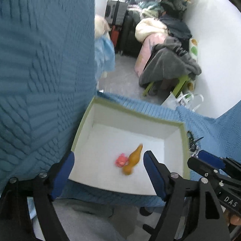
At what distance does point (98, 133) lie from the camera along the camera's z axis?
12.29 inches

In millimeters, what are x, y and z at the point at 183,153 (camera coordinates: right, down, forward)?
(152, 77, 236)

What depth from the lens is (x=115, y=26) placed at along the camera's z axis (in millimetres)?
1119

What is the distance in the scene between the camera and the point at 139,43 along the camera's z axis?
1.23 m

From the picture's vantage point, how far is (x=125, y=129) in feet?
1.08

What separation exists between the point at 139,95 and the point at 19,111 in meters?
1.05

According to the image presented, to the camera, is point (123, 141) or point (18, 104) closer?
point (18, 104)

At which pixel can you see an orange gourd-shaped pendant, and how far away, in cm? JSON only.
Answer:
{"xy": [133, 159], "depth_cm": 26.8}

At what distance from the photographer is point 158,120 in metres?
0.26

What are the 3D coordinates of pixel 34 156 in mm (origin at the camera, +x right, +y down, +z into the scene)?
(-87, 37, 88)

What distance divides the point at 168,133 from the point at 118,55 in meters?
1.50

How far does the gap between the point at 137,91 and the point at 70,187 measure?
1032 millimetres

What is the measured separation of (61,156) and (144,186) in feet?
0.73

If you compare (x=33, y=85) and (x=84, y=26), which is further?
(x=84, y=26)

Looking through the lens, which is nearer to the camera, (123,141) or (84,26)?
(84,26)

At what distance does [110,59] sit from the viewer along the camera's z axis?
22.39 inches

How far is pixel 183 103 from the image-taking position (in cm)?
77.8

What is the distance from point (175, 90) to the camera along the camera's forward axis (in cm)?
80.2
